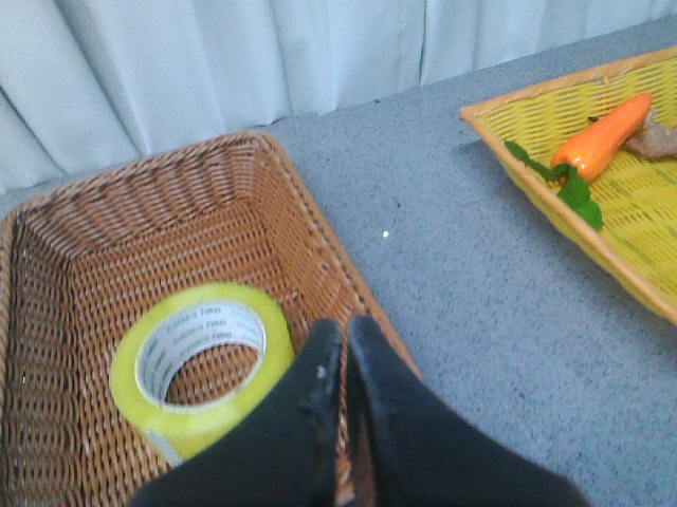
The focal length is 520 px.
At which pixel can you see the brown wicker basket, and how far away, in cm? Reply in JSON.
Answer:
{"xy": [307, 228], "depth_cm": 39.9}

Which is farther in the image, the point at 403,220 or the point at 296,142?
the point at 296,142

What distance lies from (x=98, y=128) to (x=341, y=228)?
0.29 metres

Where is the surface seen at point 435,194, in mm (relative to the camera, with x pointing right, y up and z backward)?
(93, 36, -505)

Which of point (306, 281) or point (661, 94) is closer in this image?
point (306, 281)

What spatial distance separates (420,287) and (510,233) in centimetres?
9.9

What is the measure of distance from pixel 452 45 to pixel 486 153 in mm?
164

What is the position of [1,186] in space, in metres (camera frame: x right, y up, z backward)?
(-0.360, 0.049, -0.562)

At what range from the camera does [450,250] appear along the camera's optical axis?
45.2 centimetres

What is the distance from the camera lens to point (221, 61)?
552 millimetres

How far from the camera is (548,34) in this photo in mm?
666

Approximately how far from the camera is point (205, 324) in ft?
1.20

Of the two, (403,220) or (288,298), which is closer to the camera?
(288,298)

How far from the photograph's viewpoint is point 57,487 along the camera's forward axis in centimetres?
31.4

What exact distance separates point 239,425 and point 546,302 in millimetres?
378

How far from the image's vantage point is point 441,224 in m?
0.48

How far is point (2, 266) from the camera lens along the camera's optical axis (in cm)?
39.6

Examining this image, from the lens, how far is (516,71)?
651 millimetres

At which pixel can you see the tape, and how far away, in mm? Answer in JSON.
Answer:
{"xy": [200, 369], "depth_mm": 379}
